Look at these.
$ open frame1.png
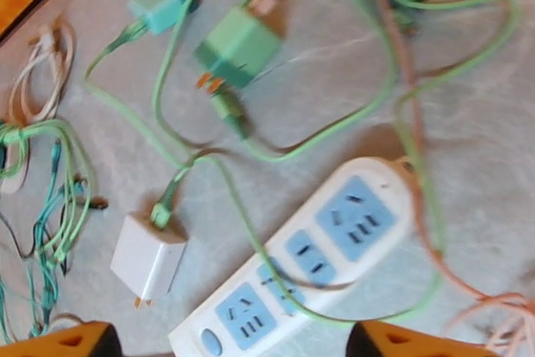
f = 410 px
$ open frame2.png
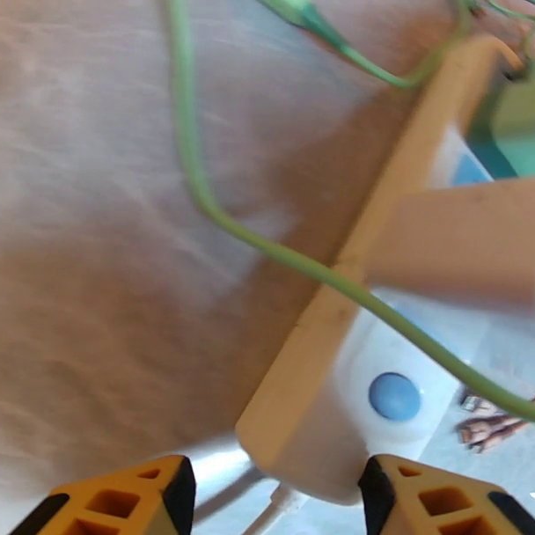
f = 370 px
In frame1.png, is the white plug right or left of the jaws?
left
